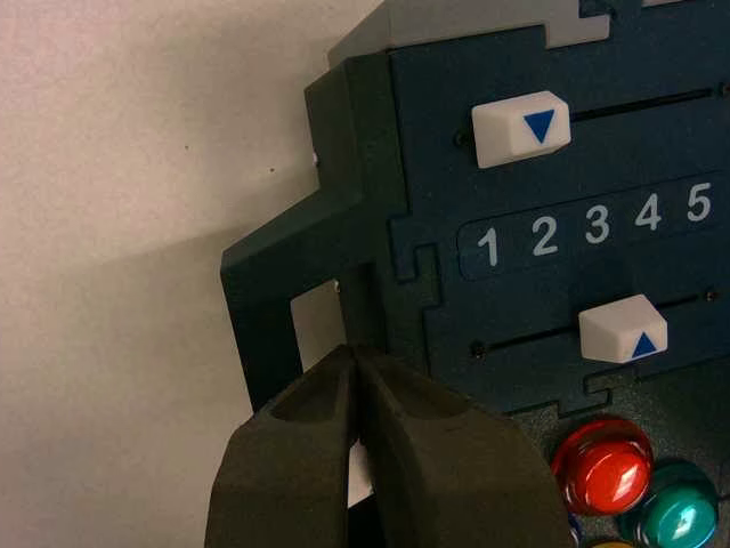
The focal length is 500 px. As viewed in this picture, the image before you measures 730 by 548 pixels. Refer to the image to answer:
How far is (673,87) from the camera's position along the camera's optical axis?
5.03 inches

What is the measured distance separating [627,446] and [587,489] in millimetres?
17

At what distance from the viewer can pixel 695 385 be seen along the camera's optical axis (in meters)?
0.157

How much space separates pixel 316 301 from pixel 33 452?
0.452 ft

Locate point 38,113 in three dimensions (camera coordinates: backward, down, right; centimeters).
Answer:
(-16.6, -5.7, -11.7)

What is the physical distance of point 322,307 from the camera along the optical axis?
0.203 m

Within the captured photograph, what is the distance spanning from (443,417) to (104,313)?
0.155m

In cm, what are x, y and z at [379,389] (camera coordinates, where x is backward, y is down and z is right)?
(-10.4, 2.4, 0.3)

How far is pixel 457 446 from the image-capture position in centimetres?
7.8

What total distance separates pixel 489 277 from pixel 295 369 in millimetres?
55

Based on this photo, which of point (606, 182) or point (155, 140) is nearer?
point (606, 182)

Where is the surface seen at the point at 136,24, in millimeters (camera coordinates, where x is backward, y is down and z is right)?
(-166, -87, -80)

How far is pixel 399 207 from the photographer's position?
4.67 inches

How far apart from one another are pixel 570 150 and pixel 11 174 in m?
0.184

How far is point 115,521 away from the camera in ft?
0.705

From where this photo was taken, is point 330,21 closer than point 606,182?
No

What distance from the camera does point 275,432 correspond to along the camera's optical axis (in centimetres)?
8.2

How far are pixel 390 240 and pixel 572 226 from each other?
0.048m

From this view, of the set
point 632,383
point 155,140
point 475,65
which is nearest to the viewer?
point 475,65

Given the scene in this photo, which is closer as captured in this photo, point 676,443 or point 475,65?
point 475,65

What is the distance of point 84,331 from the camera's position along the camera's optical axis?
0.189 meters

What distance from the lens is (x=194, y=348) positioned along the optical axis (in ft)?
0.660

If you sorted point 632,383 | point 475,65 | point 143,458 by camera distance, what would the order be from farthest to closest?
point 143,458, point 632,383, point 475,65
